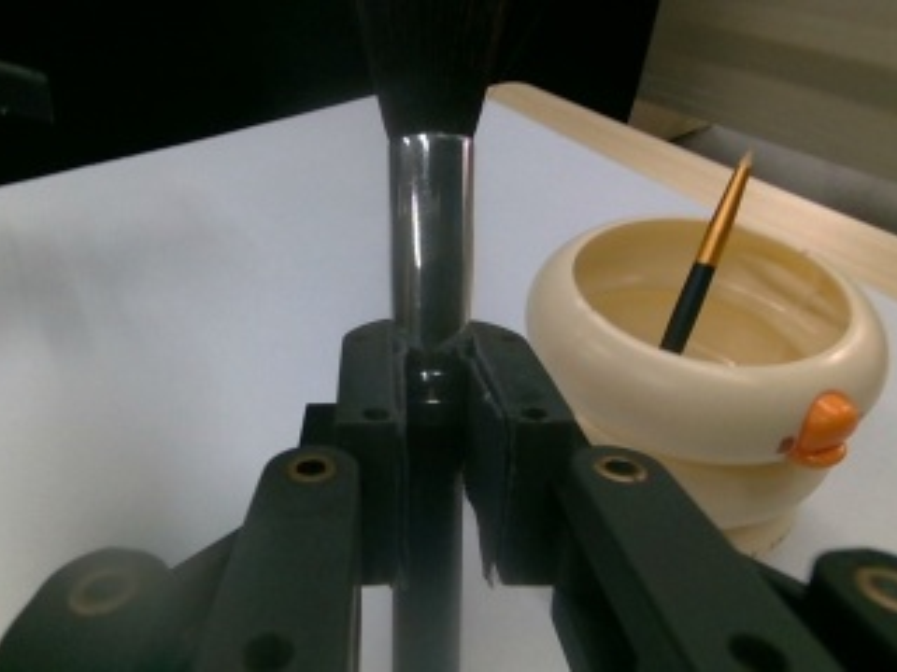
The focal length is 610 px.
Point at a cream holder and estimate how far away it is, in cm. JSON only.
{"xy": [704, 404], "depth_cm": 16.1}
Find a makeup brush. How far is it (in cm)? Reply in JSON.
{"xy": [430, 267], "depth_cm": 8.6}
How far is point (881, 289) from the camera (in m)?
0.362
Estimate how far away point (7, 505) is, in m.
0.265
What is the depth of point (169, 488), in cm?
26.6
